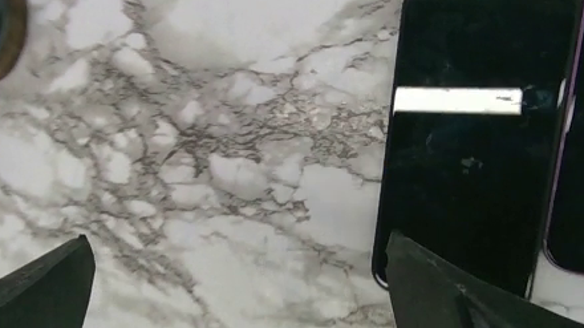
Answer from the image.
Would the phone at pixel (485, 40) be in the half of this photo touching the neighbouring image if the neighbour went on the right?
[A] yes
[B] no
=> [A]
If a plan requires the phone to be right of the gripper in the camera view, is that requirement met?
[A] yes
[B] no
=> [A]
